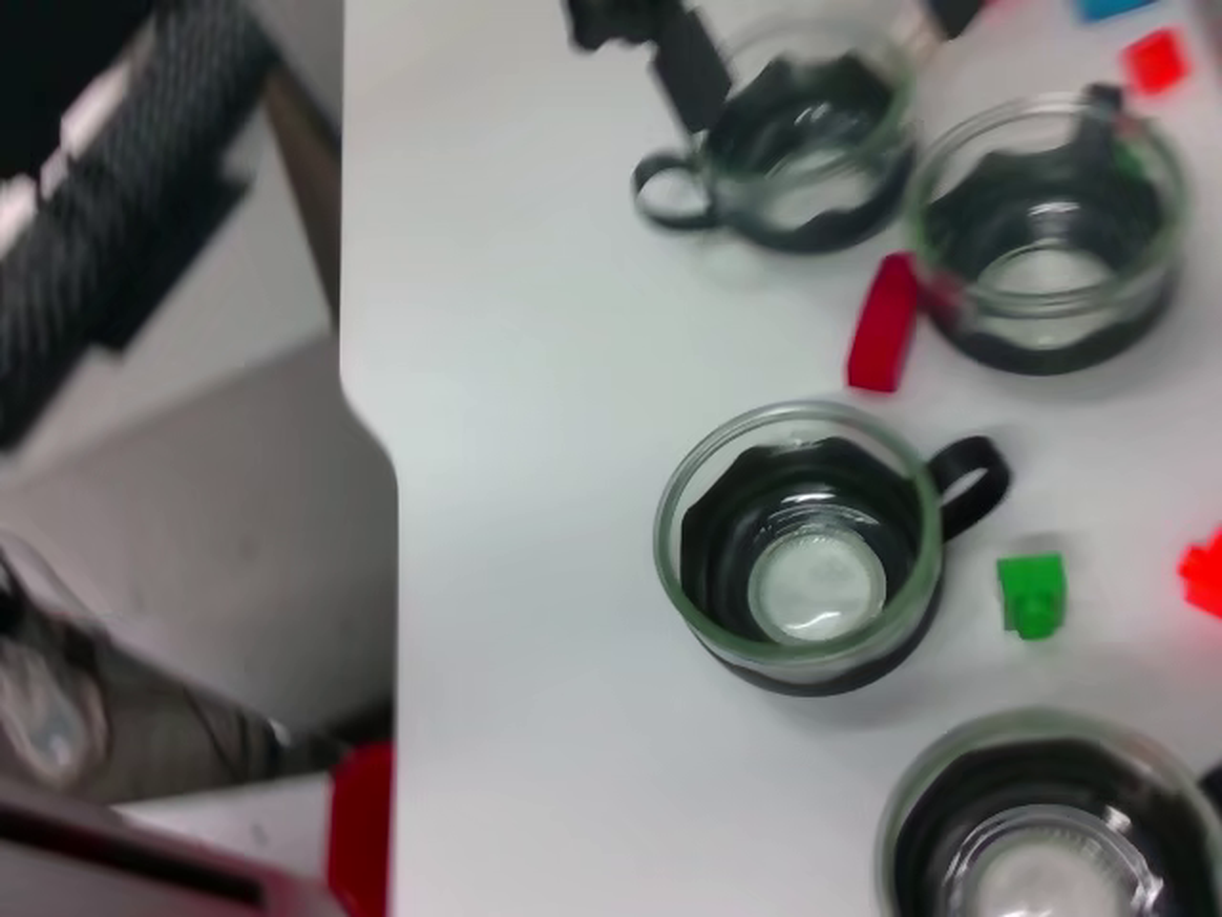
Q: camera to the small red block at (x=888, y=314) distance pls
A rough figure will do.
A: 36 centimetres from the camera.
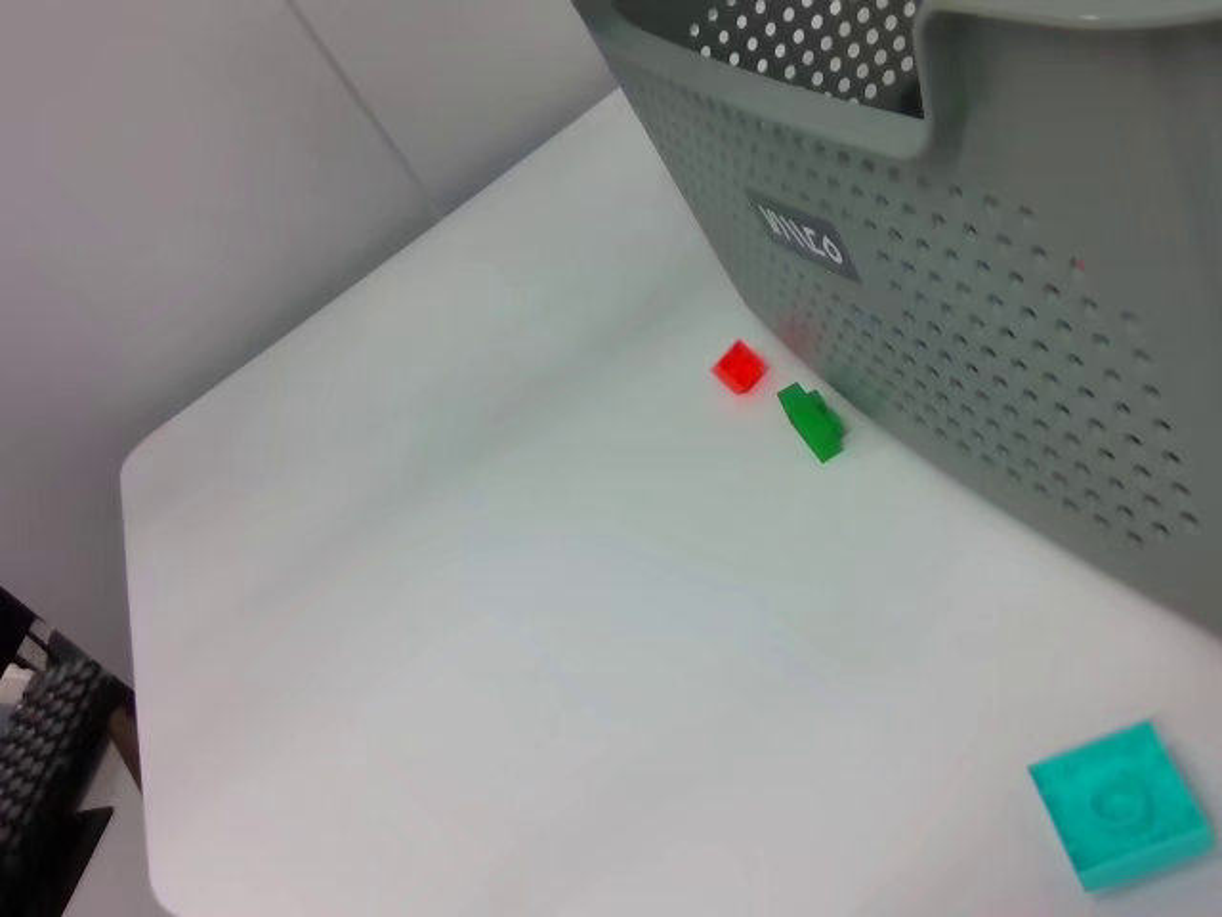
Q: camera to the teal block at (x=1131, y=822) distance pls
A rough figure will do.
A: 27 centimetres from the camera.
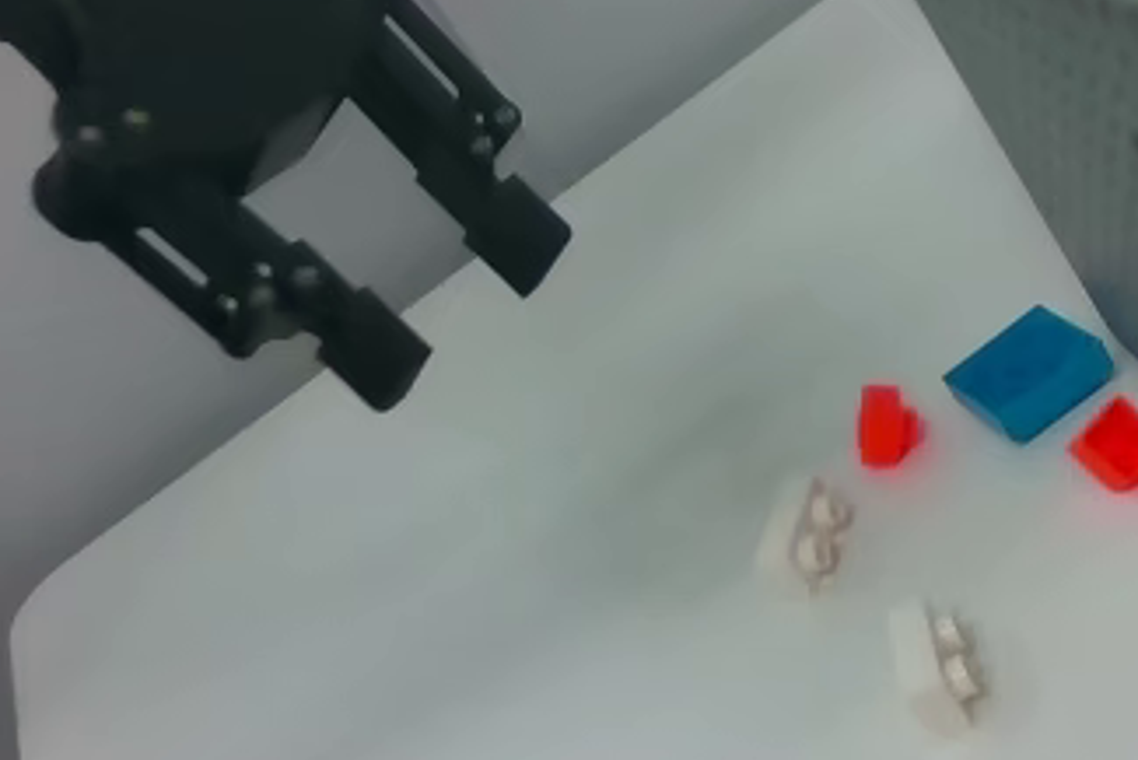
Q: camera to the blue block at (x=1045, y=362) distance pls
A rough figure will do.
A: 53 centimetres from the camera.
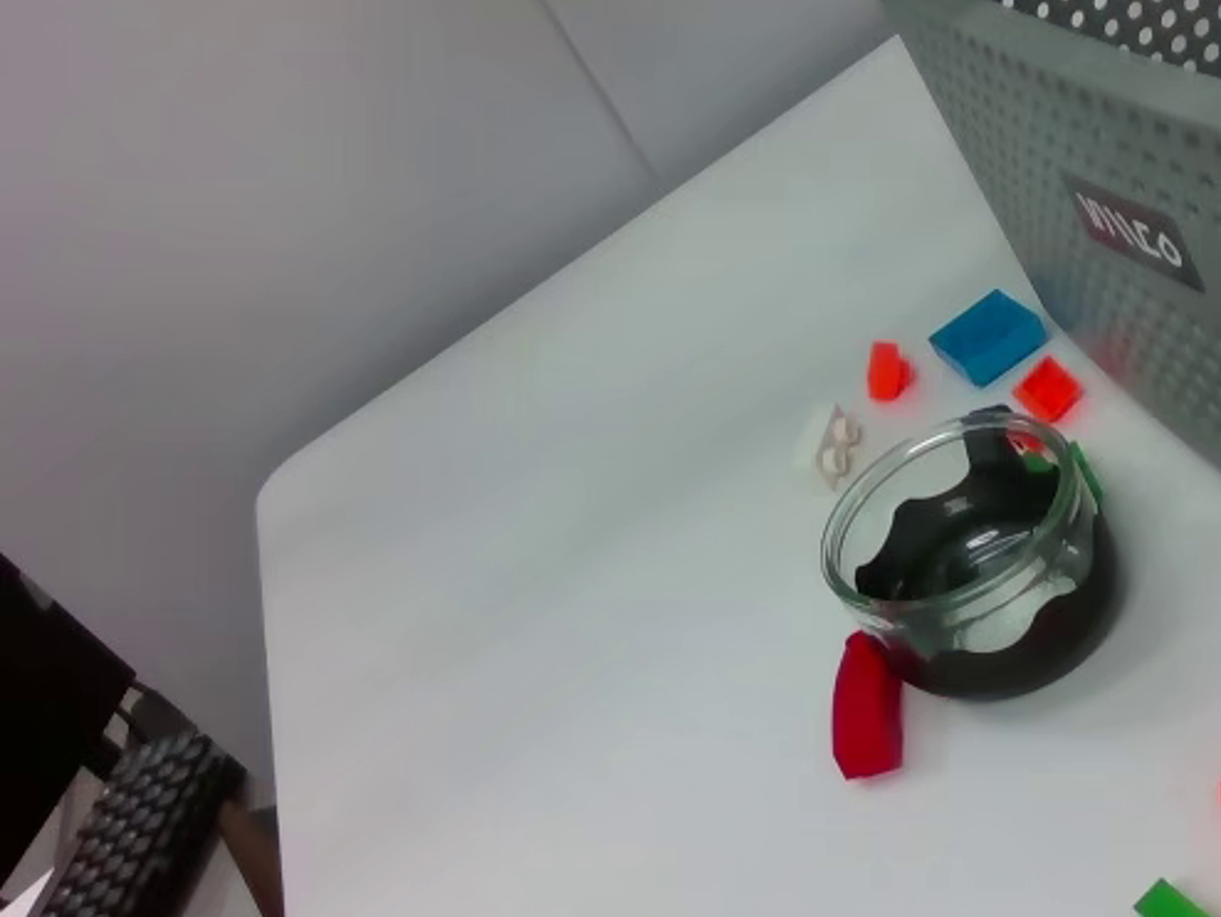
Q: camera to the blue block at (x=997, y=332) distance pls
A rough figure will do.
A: 53 centimetres from the camera.
